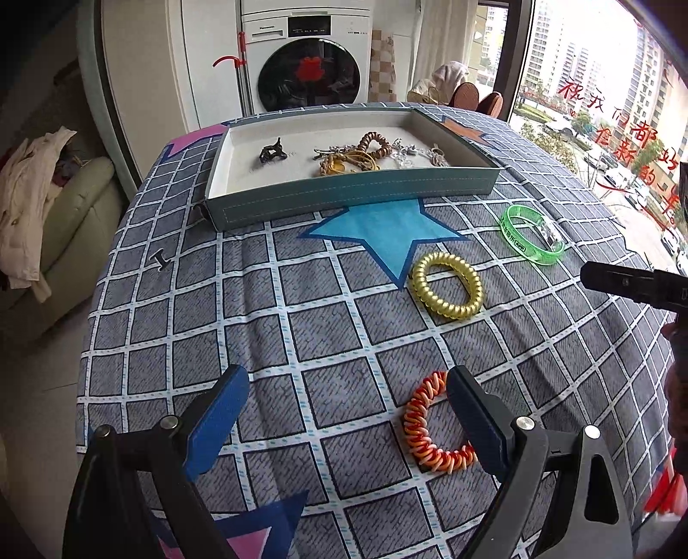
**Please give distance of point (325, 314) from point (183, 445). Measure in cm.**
Best guess: 11.5 cm.

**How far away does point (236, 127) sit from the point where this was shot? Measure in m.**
Maybe 0.294 m.

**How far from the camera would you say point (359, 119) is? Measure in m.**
0.339 m or so.

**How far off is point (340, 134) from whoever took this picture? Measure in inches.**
About 12.8 in.

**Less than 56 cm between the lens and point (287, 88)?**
no

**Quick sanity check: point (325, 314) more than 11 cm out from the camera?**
yes

